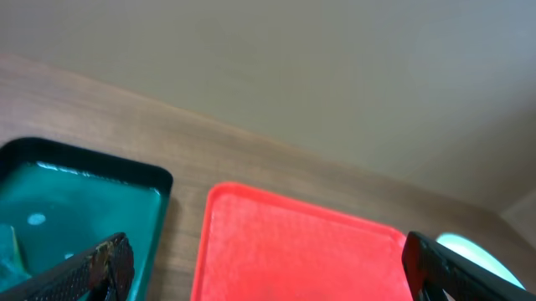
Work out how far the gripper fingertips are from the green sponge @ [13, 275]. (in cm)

26 cm

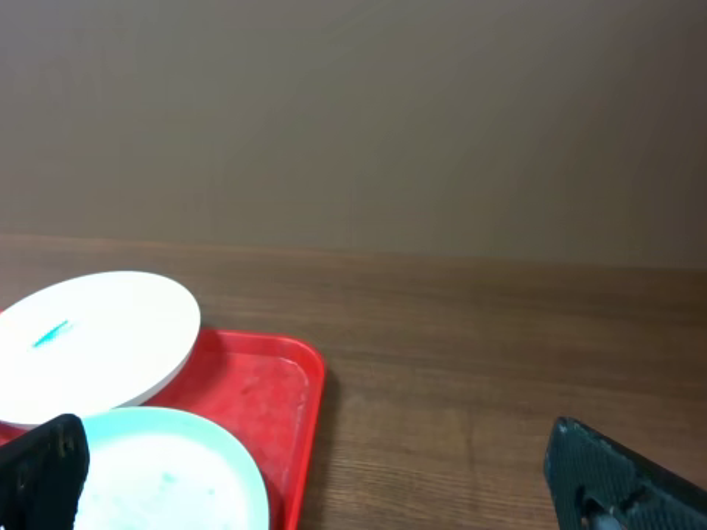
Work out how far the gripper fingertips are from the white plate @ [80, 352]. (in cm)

38 cm

